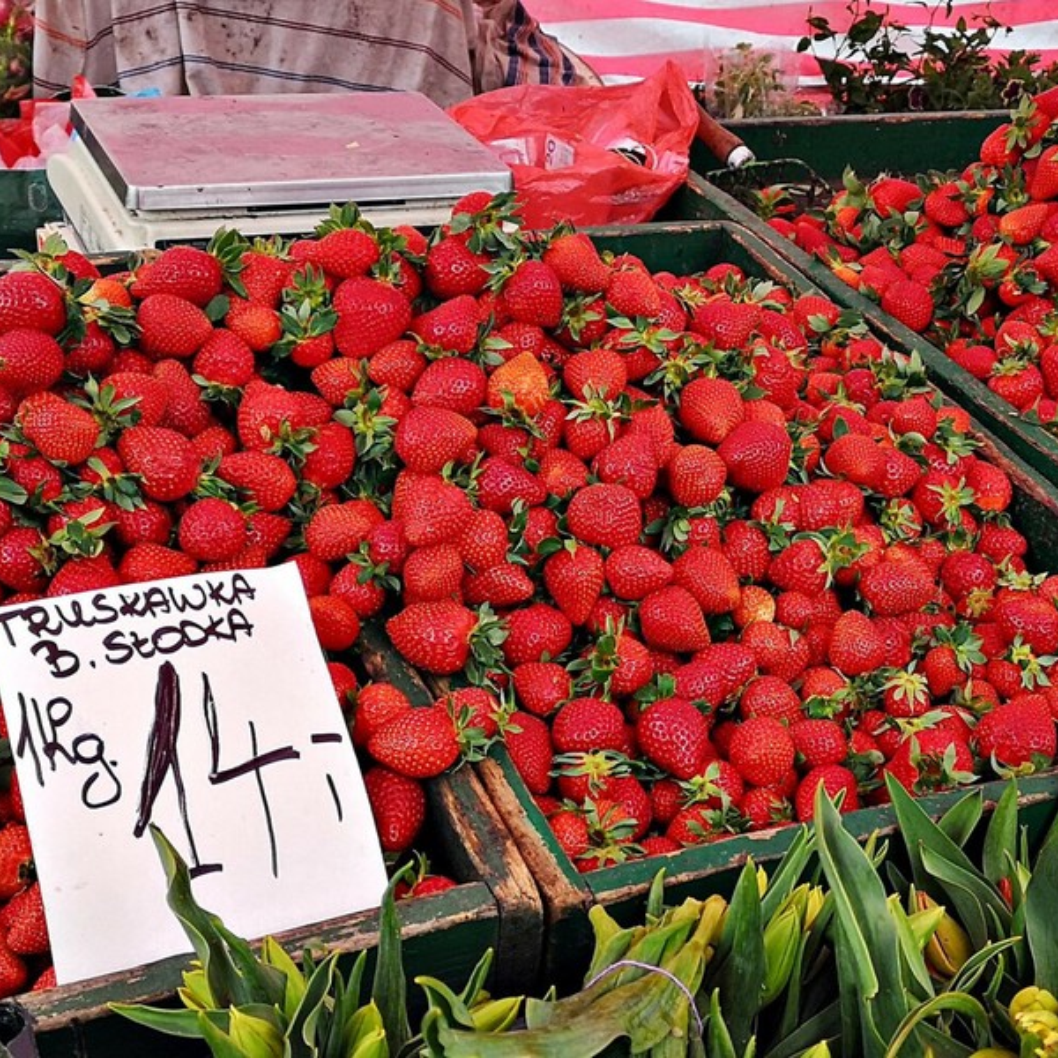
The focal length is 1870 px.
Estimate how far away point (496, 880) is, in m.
0.769
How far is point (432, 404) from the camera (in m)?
0.929
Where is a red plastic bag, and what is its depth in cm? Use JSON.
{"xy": [589, 147], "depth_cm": 145.9}
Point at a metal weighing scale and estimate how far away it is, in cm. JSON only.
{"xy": [258, 163], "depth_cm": 117.5}
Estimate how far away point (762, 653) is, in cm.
90.9
